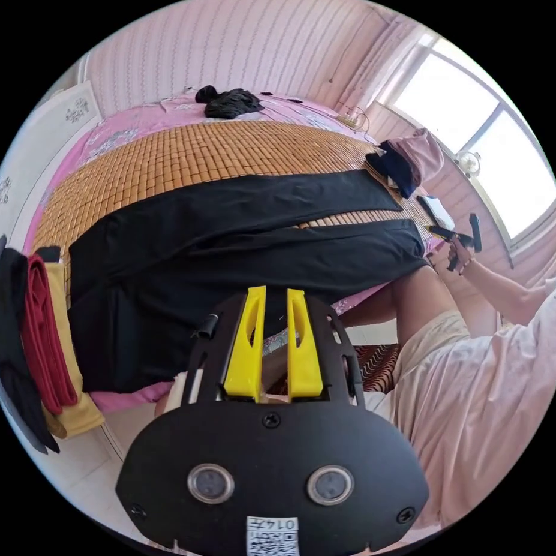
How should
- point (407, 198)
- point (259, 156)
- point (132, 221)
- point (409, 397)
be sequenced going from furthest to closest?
point (407, 198), point (259, 156), point (132, 221), point (409, 397)

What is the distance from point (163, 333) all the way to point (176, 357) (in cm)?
4.0

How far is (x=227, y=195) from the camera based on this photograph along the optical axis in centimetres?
33.2

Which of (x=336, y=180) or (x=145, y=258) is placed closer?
(x=145, y=258)

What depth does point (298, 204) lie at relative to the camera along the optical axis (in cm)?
37.3

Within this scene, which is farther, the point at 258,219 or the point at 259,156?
the point at 259,156

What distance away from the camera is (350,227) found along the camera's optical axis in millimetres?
394

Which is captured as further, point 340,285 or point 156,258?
point 340,285

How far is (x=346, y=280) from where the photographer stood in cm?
32.6

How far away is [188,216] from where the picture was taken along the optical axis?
0.285m

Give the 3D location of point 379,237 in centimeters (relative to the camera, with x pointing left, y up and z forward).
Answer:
(-28.2, 11.4, 41.2)

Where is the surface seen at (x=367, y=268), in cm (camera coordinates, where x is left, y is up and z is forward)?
(-20.5, 2.4, 35.7)

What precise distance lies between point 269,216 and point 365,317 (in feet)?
1.778

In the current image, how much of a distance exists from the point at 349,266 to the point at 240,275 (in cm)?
22.9

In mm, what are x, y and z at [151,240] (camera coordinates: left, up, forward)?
(225, 69, 248)

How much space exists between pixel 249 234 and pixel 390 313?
0.544 m

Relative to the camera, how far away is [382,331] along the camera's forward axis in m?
0.921

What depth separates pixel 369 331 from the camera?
2.918 feet

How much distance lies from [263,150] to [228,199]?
0.304m

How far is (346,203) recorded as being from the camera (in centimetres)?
44.3

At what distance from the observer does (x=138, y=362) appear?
7.03 inches

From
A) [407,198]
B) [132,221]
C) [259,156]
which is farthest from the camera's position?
[407,198]

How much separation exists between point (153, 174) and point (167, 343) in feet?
1.418
